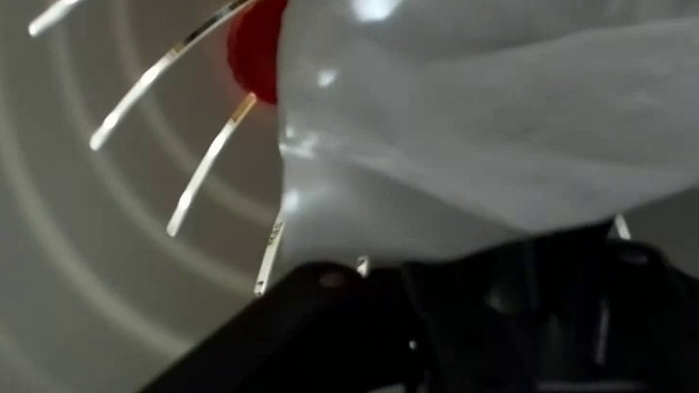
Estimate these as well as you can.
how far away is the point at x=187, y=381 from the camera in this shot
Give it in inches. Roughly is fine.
I'd estimate 4 in.
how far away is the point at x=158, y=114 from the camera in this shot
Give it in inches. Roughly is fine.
I'd estimate 7 in.
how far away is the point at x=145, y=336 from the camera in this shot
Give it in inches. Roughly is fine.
I'd estimate 6 in.
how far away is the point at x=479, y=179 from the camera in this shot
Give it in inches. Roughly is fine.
I'd estimate 5 in.
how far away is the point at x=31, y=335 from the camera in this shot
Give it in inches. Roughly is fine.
I'd estimate 5 in.
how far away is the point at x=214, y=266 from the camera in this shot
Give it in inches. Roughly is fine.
I'd estimate 7 in.
